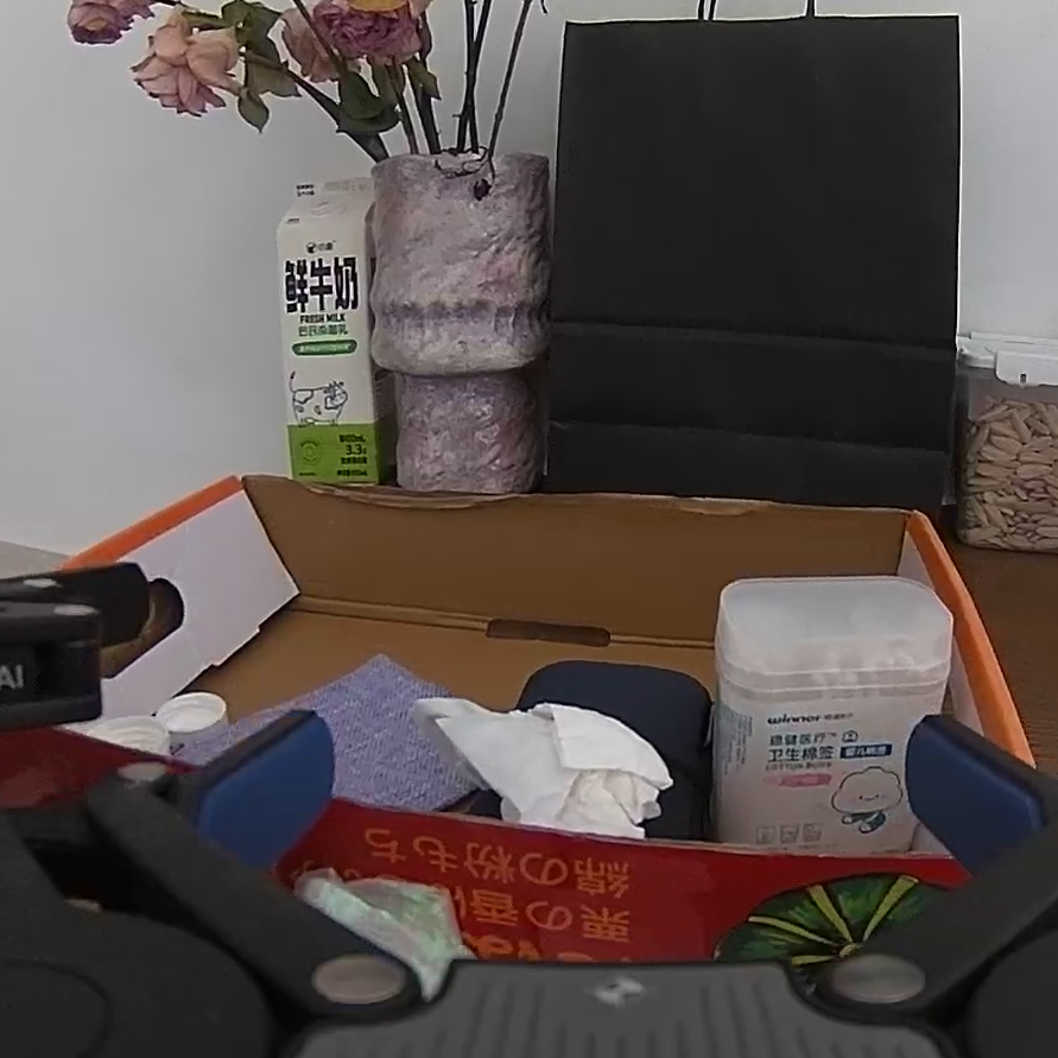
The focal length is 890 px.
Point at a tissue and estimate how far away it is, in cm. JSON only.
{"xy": [571, 771], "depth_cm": 20.1}
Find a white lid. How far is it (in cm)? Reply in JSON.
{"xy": [1026, 363], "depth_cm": 47.5}
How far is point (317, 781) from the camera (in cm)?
11.6
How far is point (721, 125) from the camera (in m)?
0.498
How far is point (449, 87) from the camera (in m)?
0.555
